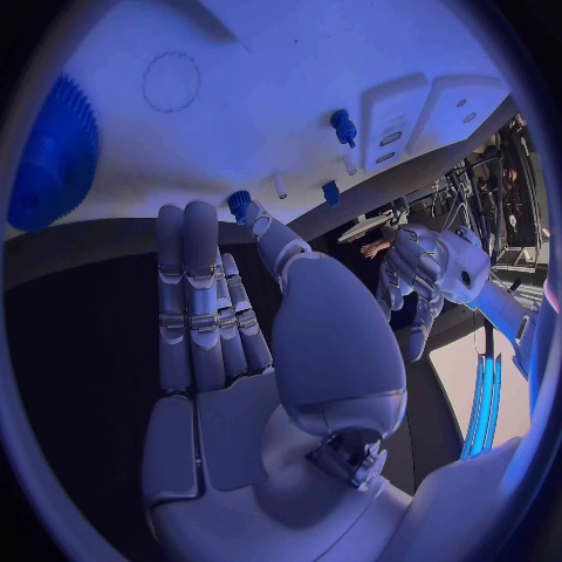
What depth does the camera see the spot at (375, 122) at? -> approximately 0.082 m
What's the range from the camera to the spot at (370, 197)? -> approximately 0.326 m
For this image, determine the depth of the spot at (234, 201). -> approximately 0.134 m
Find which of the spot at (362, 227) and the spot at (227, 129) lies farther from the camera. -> the spot at (362, 227)
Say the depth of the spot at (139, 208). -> approximately 0.084 m
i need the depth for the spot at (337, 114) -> approximately 0.080 m
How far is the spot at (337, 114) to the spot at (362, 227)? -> approximately 1.557 m
